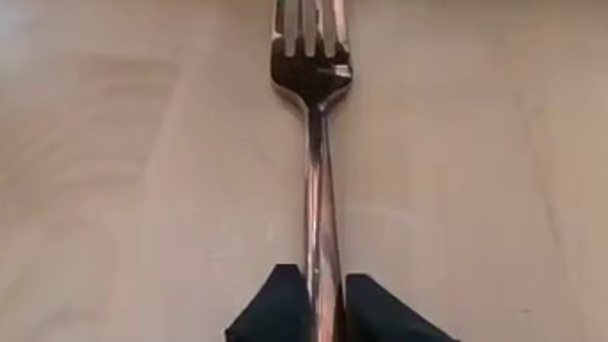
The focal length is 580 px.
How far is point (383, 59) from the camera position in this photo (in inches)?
7.79

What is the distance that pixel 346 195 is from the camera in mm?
158

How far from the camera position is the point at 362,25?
0.210 meters

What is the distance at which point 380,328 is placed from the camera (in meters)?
0.080
